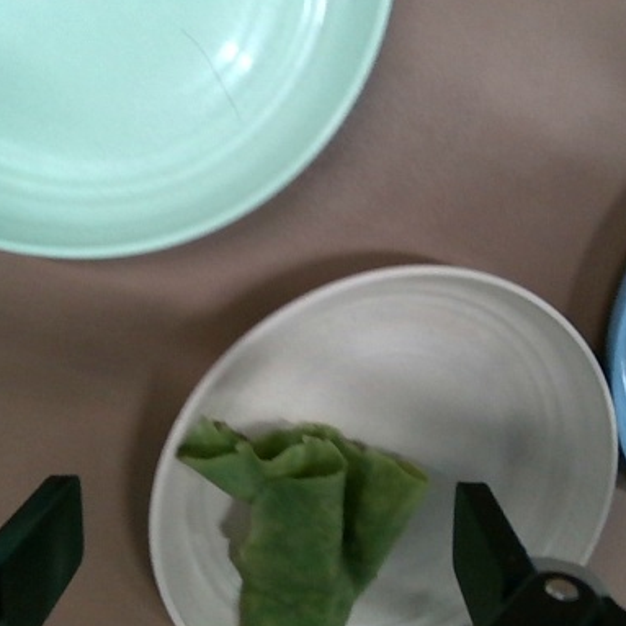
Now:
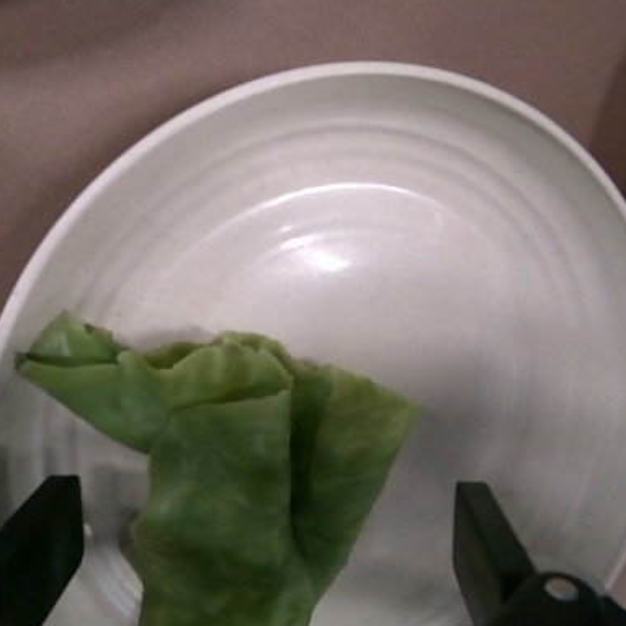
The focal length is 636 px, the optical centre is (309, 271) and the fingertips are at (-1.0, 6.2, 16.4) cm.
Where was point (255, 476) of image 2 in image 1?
[320, 523]
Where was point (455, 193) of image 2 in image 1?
[466, 327]
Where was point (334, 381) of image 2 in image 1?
[374, 461]
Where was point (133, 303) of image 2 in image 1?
[244, 405]
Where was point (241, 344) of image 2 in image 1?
[313, 437]
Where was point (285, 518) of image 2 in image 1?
[337, 550]
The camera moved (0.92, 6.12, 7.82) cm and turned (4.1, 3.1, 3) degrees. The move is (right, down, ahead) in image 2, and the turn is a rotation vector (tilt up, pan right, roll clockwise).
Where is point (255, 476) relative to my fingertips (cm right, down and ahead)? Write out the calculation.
Same point in image 1: (320, 523)
Lens distortion: small
With the camera's turn undone = (320, 523) rotated by (-4.1, -3.1, -3) degrees = (300, 577)
Disparity in y = 577 - 476 = 101 px
Pixels from centre = 577 - 271 = 306 px
Depth = (focal length × move down - pixels from centre × move ahead) / disparity = (636 × 6.12 - 306 × 7.82) / 101 = (3892.32 - 2392.92) / 101 = 1499.4 / 101 = 14.8 cm
Right of the camera = (x - centre x) × depth / focal length = (255 - 309) × 14.8 / 636 = -1.3 cm
Down from the camera = (y - centre y) × depth / focal length = (476 - 271) × 14.8 / 636 = 4.8 cm
Offset = (right, down, depth) - fingertips = (-1.3, 4.8, 14.8) - (-1.0, 6.2, 16.4) = (-0.3, -1.4, -1.6) cm
Would the fingertips close on that exact spot? maybe
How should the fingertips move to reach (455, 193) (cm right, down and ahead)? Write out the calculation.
Same point in image 1: (466, 327)
Lens distortion: small
With the camera's turn undone = (466, 327) rotated by (-4.1, -3.1, -3) degrees = (435, 365)
Disparity in y = 365 - 193 = 172 px
Pixels from centre = 365 - 271 = 94 px
Depth = (focal length × move down - pixels from centre × move ahead) / disparity = (636 × 6.12 - 94 × 7.82) / 172 = (3892.32 - 735.08) / 172 = 3157.24 / 172 = 18.4 cm
Right of the camera = (x - centre x) × depth / focal length = (455 - 309) × 18.4 / 636 = 4.2 cm
Down from the camera = (y - centre y) × depth / focal length = (193 - 271) × 18.4 / 636 = -2.3 cm
Offset = (right, down, depth) - fingertips = (4.2, -2.3, 18.4) - (-1.0, 6.2, 16.4) = (5.2, -8.5, 2.0) cm
Would the fingertips close on that exact spot? no
